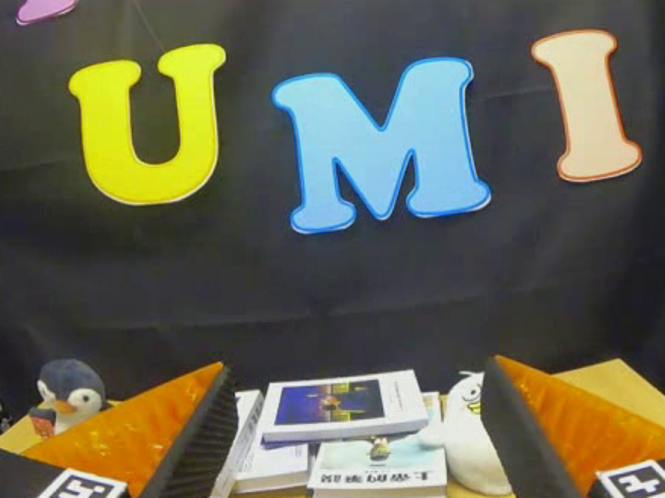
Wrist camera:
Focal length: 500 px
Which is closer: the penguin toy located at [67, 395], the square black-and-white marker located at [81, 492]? The square black-and-white marker is nearer the lens.
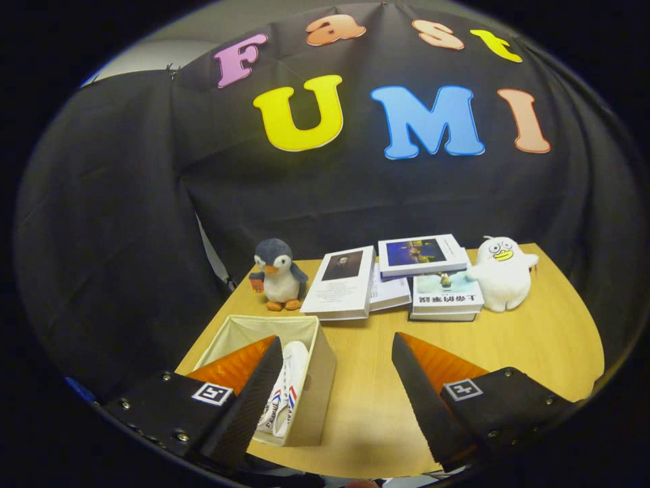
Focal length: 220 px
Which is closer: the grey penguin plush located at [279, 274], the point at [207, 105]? The grey penguin plush located at [279, 274] is nearer the lens.
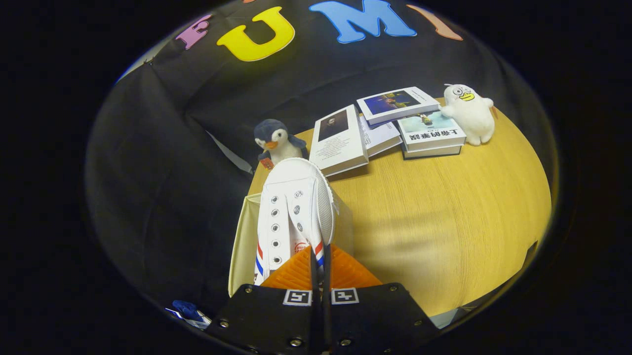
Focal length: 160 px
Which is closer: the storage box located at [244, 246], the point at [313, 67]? The storage box located at [244, 246] is nearer the lens.
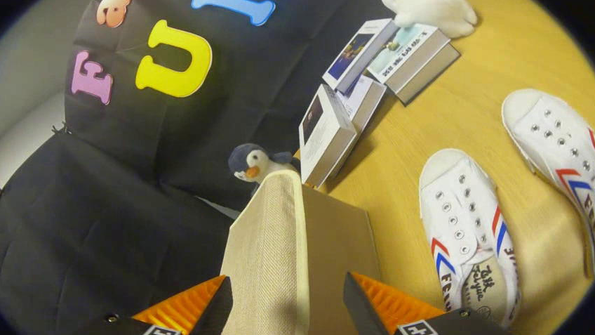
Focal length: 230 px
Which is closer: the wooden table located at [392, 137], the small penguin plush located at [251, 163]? The wooden table is nearer the lens.
